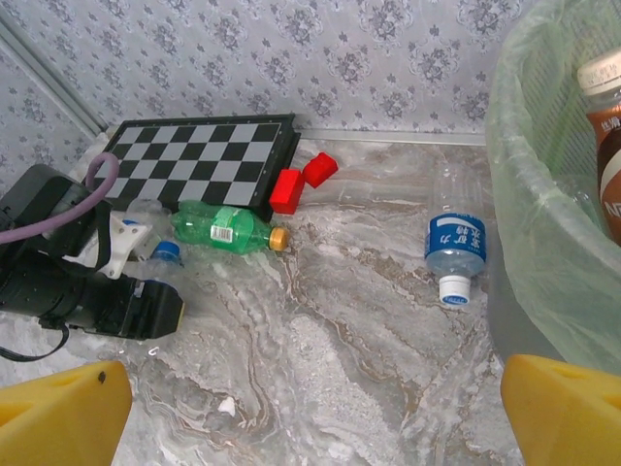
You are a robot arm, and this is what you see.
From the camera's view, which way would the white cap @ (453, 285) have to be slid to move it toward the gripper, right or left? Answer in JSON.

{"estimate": "left"}

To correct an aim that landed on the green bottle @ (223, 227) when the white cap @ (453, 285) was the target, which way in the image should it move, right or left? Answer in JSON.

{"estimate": "right"}

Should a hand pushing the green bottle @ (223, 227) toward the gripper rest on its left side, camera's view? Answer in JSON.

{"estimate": "yes"}

